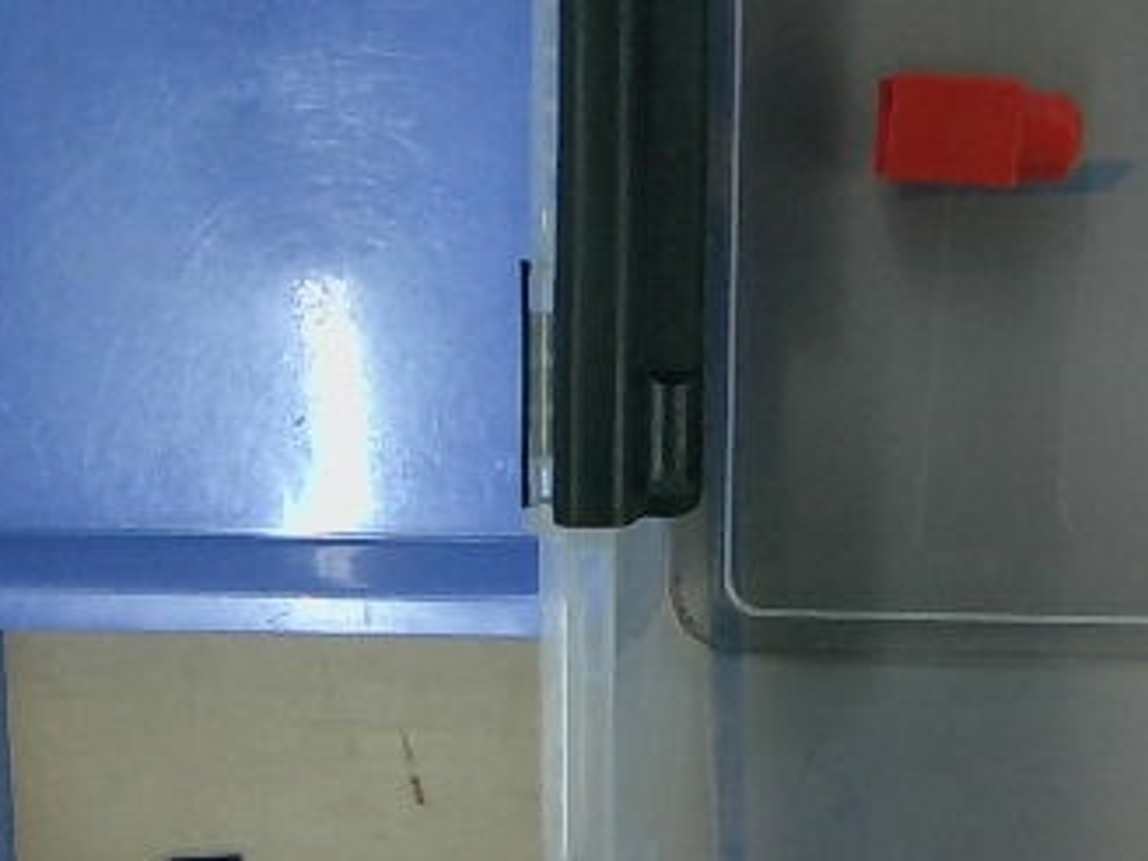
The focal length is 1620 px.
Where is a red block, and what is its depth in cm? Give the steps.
Position in the image: (950, 131)
Endpoints: (880, 127), (1083, 136)
Apparent span = sqrt((1083 - 880)**2 + (136 - 127)**2) = 203 px
True span ~ 6.1 cm
Distance = focal length * true span / apparent span = 1620 * 6.1 / 203 = 48.7 cm
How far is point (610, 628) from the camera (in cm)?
34.3
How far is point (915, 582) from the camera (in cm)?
50.8
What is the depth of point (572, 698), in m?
0.345
